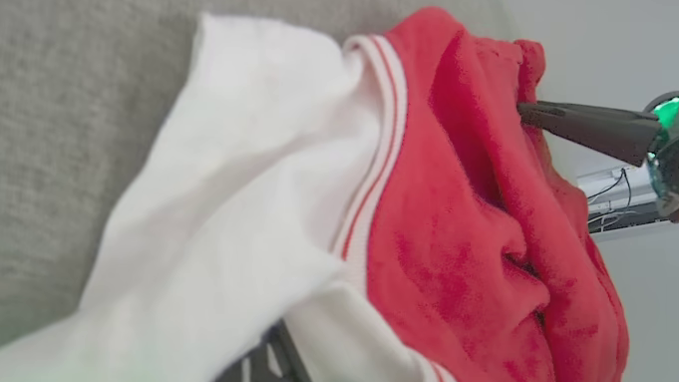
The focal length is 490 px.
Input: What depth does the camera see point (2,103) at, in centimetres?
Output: 7.7
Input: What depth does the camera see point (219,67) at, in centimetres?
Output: 11.5
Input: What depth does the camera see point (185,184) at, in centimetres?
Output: 10.4
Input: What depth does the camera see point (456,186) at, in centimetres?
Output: 18.2
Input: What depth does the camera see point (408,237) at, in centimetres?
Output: 16.7
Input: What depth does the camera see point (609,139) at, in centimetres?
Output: 32.6
